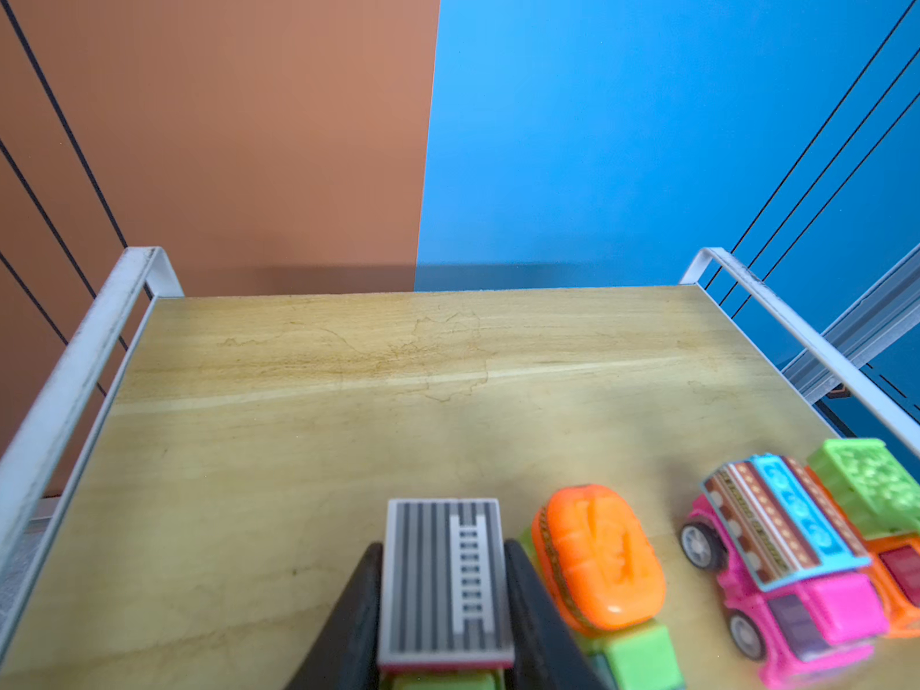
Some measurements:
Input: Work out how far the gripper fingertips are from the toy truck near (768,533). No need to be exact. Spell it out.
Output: nine centimetres
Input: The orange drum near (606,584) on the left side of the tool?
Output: no
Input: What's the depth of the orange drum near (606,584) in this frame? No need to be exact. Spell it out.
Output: nine centimetres
